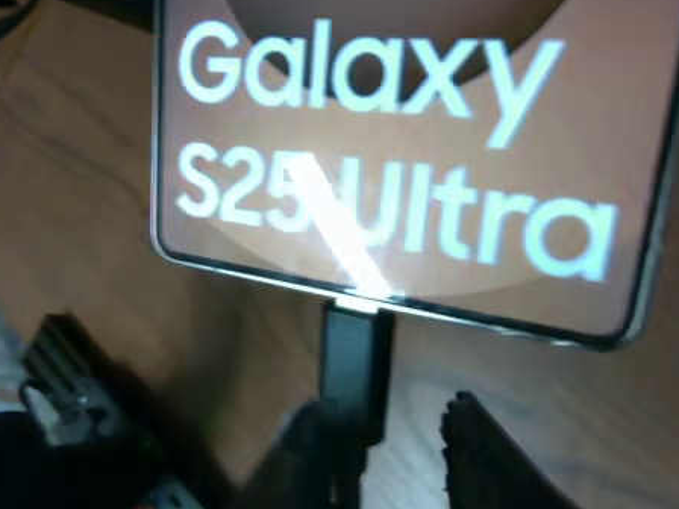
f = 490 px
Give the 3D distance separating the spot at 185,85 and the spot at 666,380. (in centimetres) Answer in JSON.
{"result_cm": 30.2}

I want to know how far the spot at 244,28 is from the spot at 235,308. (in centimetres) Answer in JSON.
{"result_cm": 37.2}

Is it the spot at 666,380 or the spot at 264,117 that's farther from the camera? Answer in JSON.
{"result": "spot at 666,380"}

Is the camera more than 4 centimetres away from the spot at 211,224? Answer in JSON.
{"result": true}

